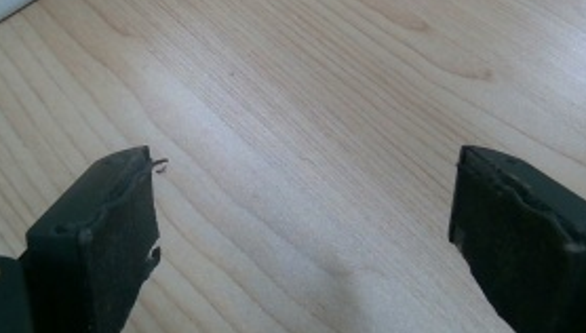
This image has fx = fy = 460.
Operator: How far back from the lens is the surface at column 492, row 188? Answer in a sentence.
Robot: The image puts the surface at column 492, row 188 at a depth of 9.0 cm.
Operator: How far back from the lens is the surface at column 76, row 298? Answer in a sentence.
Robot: The image puts the surface at column 76, row 298 at a depth of 6.7 cm.
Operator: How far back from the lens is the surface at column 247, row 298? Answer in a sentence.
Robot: The image puts the surface at column 247, row 298 at a depth of 15.4 cm.
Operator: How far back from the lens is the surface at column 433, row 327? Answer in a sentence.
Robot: The image puts the surface at column 433, row 327 at a depth of 15.7 cm.
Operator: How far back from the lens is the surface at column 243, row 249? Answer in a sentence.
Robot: The image puts the surface at column 243, row 249 at a depth of 15.9 cm.
